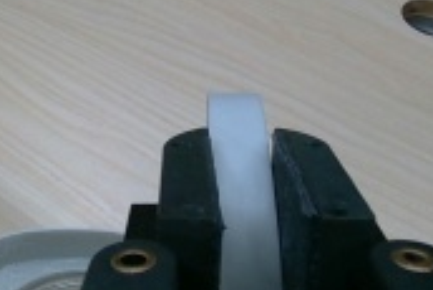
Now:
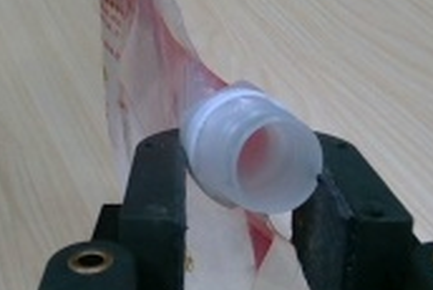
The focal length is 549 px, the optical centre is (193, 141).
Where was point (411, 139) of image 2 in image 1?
[44, 41]
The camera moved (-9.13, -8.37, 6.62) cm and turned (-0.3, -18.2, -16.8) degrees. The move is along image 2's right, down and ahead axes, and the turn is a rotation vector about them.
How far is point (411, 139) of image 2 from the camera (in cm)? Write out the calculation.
Same point in image 1: (44, 41)
Lens distortion: small
Without the rotation = (44, 41) rotated by (0.3, 18.2, 16.8) degrees = (254, 28)
Shift in x = 254 - 411 = -157 px
Pixels from centre = 254 - 193 = 61 px
Depth = (focal length * move right - pixels from centre * move ahead) / shift = (549 * (-9.13) - 61 * 6.62) / (-157) = (-5012.37 - 403.82) / (-157) = -5416.19 / (-157) = 34.5 cm
